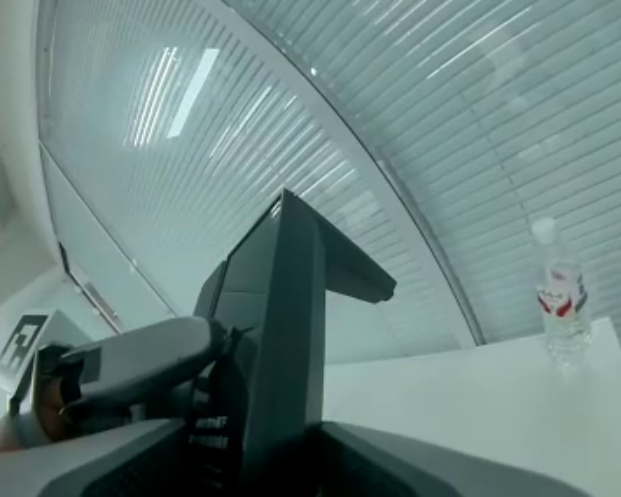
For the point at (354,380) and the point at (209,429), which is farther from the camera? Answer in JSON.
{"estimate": "point at (354,380)"}
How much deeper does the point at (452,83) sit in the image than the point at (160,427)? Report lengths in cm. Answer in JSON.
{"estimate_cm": 22.6}
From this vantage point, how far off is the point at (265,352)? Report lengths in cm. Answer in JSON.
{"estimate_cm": 9.6}
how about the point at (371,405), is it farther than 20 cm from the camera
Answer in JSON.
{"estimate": true}
